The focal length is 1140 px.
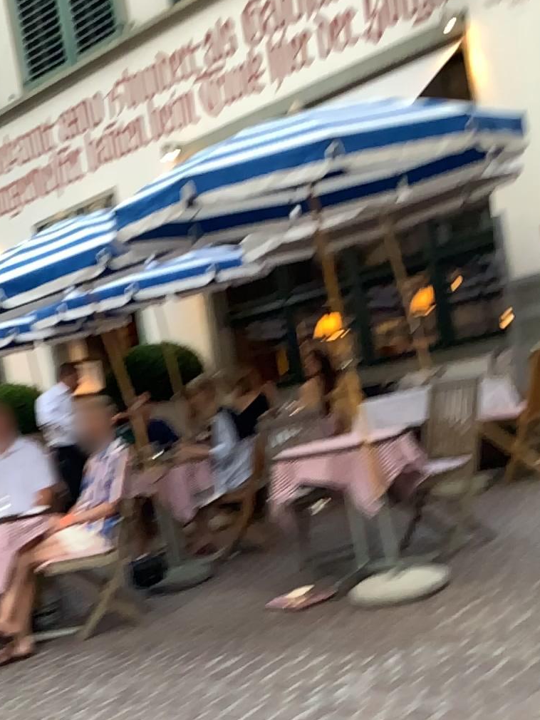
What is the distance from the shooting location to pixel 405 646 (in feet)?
15.3

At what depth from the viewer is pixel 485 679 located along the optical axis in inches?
161

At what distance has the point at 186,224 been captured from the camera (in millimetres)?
4741

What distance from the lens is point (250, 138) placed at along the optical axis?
4.88 m

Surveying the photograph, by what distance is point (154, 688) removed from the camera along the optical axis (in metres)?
4.77

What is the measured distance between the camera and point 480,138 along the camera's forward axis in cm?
467

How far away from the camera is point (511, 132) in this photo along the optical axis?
15.9 feet
